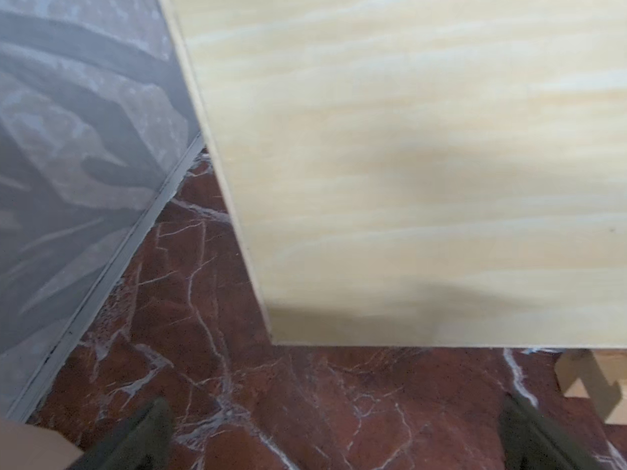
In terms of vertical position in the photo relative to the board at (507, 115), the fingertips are further down.
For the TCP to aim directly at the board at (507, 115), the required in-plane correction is 4.2 cm to the right and 7.3 cm up.
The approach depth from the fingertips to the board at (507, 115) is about 2.1 cm.
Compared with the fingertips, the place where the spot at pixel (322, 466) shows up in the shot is lower.
